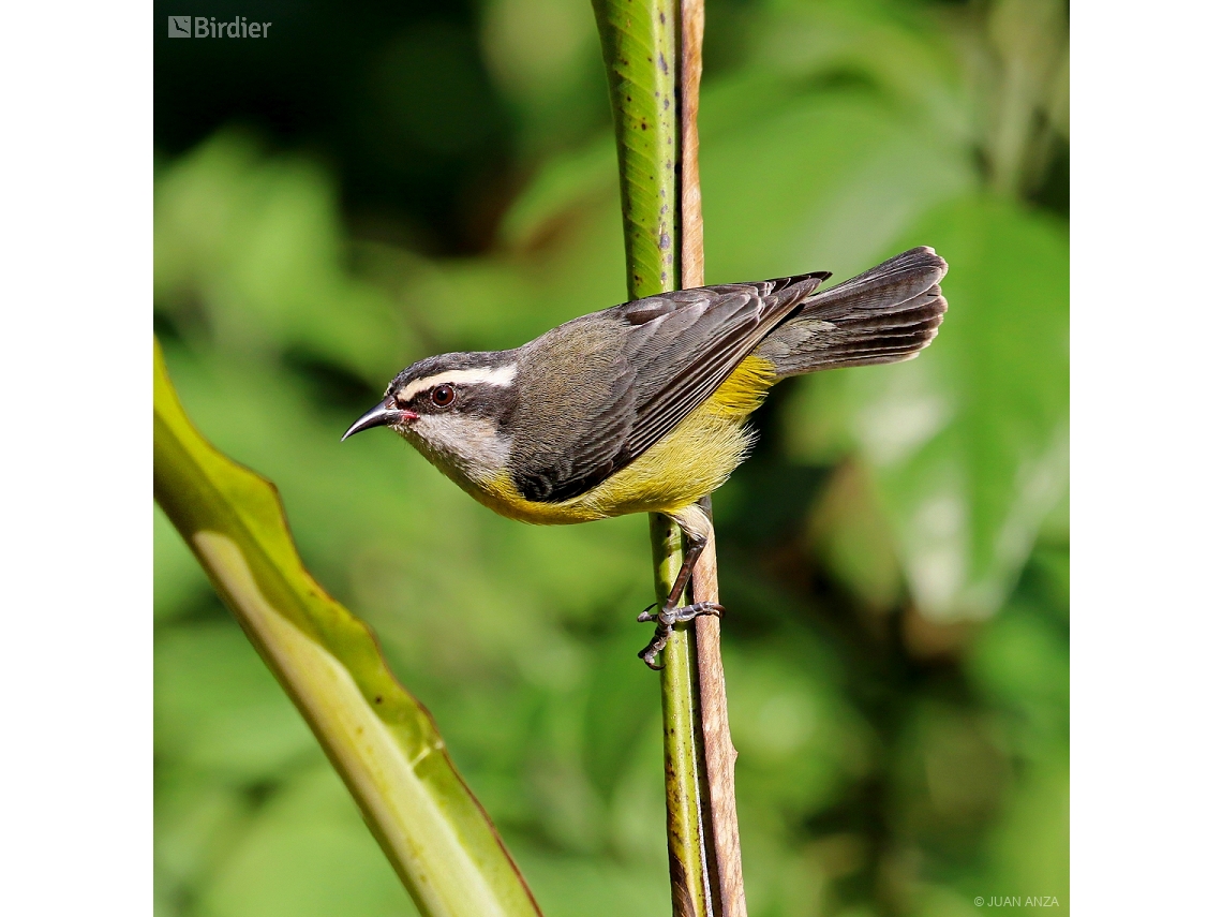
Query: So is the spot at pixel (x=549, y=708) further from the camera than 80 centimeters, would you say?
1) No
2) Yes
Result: 1)
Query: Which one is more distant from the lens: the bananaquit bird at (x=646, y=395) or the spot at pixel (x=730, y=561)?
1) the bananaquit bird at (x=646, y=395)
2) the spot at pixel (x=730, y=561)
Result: 2)
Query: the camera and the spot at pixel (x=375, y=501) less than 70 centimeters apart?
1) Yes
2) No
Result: 1)
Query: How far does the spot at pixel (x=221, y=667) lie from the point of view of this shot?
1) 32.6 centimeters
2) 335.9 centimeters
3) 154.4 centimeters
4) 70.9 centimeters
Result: 1)
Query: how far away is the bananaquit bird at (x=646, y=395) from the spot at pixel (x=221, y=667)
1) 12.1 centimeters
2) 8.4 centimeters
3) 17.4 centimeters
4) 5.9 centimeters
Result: 1)
